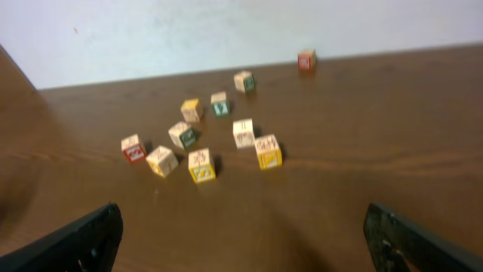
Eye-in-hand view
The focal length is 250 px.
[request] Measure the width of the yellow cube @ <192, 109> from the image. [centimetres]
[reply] About 3.6 cm across.
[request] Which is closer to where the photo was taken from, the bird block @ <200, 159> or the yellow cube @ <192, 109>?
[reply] Should be the bird block.
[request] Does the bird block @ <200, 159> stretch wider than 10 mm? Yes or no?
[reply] Yes.
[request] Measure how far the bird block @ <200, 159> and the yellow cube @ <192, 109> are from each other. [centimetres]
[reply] Just about 14.7 cm.
